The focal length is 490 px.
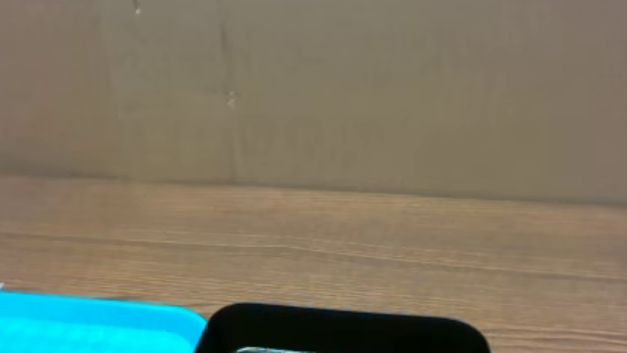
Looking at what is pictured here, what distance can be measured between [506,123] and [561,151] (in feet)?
0.257

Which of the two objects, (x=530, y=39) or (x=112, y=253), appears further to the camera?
(x=530, y=39)

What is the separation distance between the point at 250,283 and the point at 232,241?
0.267 ft

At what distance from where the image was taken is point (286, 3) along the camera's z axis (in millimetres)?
564

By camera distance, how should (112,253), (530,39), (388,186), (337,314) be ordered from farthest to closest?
1. (388,186)
2. (530,39)
3. (112,253)
4. (337,314)

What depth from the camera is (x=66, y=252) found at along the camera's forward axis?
1.607 ft

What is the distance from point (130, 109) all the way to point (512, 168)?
49.2 cm

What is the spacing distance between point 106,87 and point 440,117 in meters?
0.422

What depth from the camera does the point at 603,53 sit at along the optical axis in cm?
54.8

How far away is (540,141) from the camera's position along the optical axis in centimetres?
59.3

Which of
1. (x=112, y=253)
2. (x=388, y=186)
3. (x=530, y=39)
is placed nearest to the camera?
(x=112, y=253)

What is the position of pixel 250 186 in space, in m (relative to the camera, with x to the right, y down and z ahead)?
(-0.085, 0.014, 0.654)

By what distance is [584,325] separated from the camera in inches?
15.55

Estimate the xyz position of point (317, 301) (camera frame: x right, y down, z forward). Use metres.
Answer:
(0.004, 0.110, 0.422)

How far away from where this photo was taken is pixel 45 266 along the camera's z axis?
0.462 metres

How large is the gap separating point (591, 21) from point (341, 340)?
17.50 inches

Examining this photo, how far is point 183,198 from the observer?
2.017 ft

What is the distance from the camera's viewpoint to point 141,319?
1.246 feet

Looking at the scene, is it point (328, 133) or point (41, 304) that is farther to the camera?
point (328, 133)

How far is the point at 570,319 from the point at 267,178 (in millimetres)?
391

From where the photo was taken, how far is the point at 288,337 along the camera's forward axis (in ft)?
1.150

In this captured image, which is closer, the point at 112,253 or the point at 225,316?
the point at 225,316

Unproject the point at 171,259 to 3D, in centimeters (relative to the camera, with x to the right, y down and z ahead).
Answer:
(-14.3, 8.4, 48.1)
